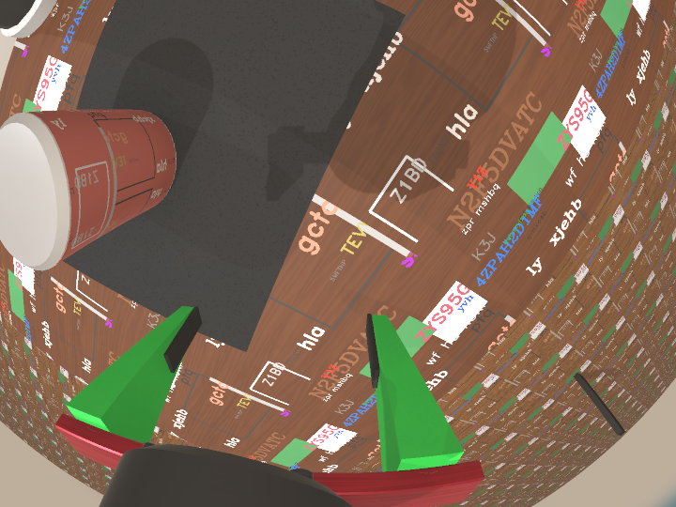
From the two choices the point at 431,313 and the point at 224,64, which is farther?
the point at 431,313

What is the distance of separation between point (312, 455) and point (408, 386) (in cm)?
31.6

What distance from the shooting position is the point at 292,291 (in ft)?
0.734

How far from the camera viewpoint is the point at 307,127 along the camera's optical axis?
179 mm

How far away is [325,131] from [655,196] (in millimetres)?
1795

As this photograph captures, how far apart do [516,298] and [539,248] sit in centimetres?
4.8

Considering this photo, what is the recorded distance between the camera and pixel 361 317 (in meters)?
0.235

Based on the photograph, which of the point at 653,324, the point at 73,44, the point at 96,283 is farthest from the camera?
the point at 653,324

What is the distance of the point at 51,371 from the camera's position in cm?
123.4

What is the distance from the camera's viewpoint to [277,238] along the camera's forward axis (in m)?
0.207

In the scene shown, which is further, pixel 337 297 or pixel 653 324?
pixel 653 324

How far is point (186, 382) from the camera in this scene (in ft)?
0.858

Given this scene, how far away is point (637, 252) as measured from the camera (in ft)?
3.419

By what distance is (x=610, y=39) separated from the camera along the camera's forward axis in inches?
5.65

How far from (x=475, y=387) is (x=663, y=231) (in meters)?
1.408

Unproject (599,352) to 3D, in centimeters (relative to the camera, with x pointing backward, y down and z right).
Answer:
(-129.3, 59.4, 156.8)

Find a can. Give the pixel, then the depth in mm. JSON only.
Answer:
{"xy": [78, 177], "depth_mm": 89}

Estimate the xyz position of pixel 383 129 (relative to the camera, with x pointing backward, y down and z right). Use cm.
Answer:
(-18.2, -7.9, 2.9)
